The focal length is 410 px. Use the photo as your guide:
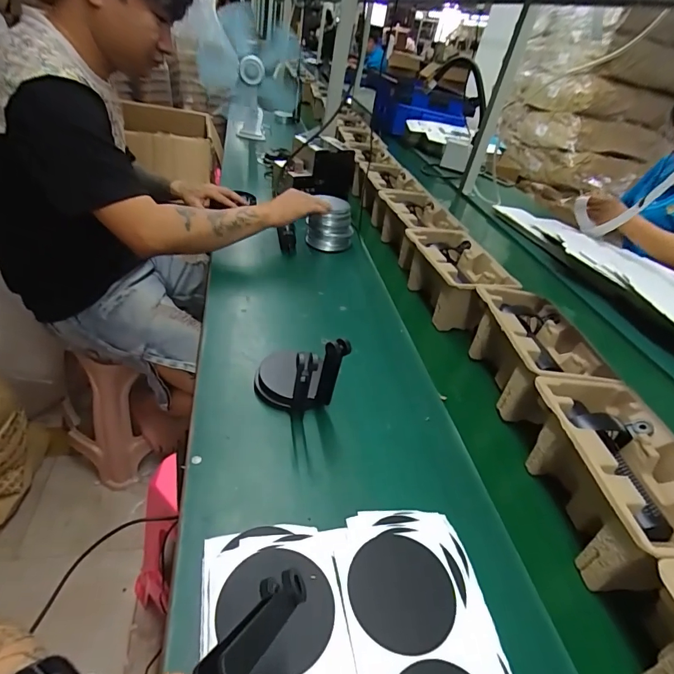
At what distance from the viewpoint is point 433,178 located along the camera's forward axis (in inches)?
64.16

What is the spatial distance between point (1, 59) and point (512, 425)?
3.145ft

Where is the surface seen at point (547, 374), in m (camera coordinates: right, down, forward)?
(0.272, 0.049, 0.534)

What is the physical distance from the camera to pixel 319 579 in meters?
0.37

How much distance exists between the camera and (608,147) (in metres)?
2.07

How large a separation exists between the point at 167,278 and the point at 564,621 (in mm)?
1047

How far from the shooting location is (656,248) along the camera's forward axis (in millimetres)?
1181

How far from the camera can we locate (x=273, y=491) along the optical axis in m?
0.45

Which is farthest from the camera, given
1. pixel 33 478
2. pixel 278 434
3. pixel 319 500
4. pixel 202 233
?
pixel 33 478

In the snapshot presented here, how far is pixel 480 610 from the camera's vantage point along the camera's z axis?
1.212 ft

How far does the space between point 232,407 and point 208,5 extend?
262.5 centimetres

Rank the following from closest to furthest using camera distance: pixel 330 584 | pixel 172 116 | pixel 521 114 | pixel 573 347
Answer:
pixel 330 584, pixel 573 347, pixel 172 116, pixel 521 114

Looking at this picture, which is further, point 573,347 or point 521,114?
point 521,114

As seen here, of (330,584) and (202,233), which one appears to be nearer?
(330,584)

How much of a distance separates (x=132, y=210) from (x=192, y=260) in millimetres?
434

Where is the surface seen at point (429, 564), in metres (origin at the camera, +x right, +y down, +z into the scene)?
(0.087, 0.213, 0.388)

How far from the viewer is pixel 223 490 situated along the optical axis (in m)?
0.44

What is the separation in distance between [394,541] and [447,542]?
0.06m

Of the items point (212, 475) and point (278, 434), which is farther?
point (278, 434)

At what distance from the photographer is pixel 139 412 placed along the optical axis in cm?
111.2

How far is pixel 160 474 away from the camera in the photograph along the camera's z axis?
0.72 metres

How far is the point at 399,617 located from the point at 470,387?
1.407 ft

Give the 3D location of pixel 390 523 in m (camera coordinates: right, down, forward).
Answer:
(0.054, 0.189, 0.419)
